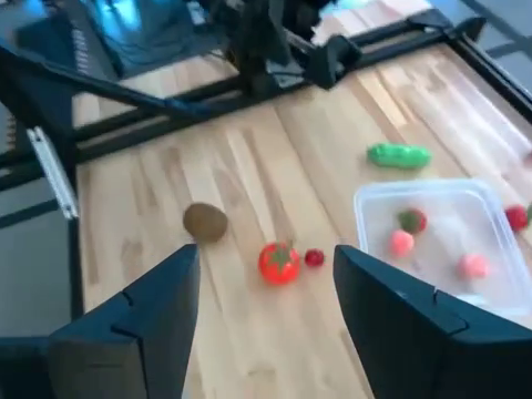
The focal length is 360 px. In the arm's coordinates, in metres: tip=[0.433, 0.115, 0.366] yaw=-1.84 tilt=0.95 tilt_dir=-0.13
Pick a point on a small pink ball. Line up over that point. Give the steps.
Small pink ball: at (402, 238)
Spot straight below the gripper: (312, 386)
Gap right in the picture ≈ 0.131 m
Gap up in the picture ≈ 0.165 m
Picture right, in the arm's axes = (cos(yaw), sin(yaw)) = (cos(-1.84), sin(-1.84)) = (-0.266, -0.964)
Picture up, in the arm's axes = (-sin(yaw), cos(yaw)) = (0.964, -0.266)
Move = gap right × picture right + gap up × picture up = 0.131 × (-0.266, -0.964) + 0.165 × (0.964, -0.266) = (0.124, -0.170) m
Goal = tip + move = (0.433, 0.115) + (0.124, -0.170) = (0.557, -0.055) m
Distance to move = √(0.124² + (-0.170)²) = 0.210 m
Already lined up (within 0.02 m)? 0.210 ≥ 0.02, so no
